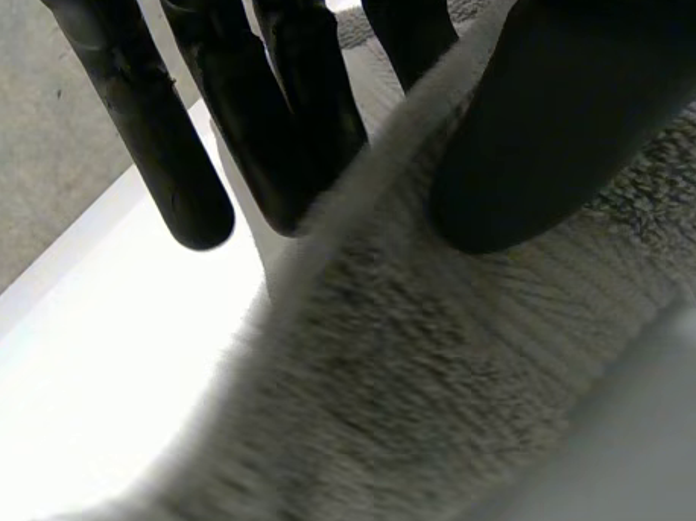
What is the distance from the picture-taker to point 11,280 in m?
0.64

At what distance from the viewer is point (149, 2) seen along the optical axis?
61.3 cm

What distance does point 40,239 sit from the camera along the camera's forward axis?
644mm

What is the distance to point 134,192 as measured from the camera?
1.838 feet

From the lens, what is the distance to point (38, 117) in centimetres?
60.8

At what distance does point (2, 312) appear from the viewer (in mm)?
585

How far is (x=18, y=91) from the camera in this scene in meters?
0.59

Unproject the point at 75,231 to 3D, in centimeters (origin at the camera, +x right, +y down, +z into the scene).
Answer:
(-27.6, -3.0, 61.5)

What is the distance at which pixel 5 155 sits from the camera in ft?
1.99

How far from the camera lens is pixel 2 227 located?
625mm
